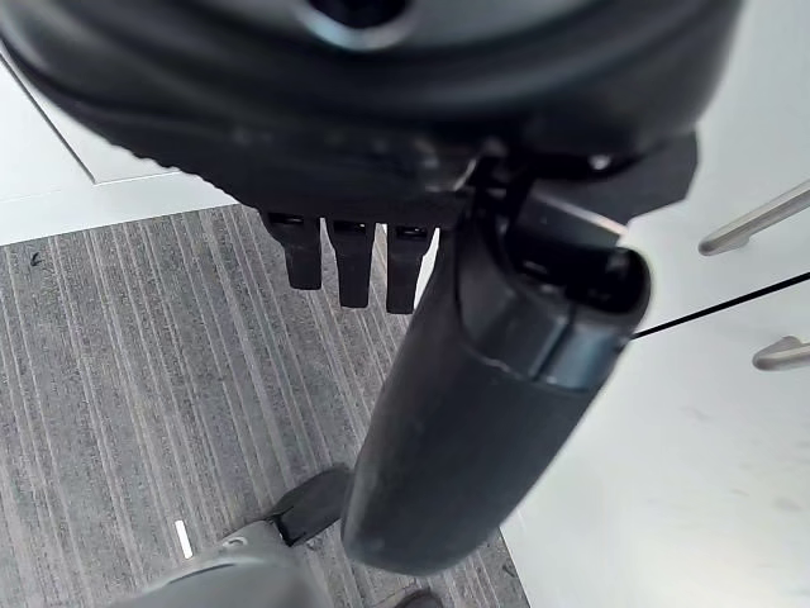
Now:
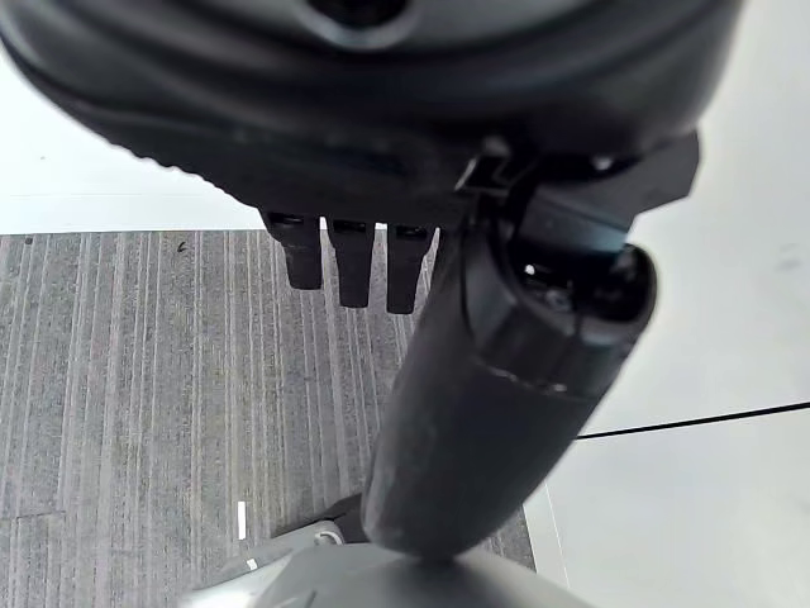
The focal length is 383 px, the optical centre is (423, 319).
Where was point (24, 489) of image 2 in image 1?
out of view
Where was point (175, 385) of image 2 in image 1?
[69, 418]
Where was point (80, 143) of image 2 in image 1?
out of view
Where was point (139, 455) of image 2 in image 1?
[49, 500]
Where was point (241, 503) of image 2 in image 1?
[178, 522]
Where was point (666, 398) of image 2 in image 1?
hidden
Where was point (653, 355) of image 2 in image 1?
hidden
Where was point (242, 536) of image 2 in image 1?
[188, 554]
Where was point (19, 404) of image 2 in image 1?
out of view
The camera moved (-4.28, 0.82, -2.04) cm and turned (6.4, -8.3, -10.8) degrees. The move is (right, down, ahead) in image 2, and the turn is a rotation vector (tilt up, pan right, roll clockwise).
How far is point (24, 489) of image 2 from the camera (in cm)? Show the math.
Same point in image 1: out of view, so can't triangulate
Depth by eye ≈ 49.8 cm
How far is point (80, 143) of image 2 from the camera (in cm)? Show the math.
Same point in image 1: out of view, so can't triangulate
Depth by eye ≈ 50.7 cm
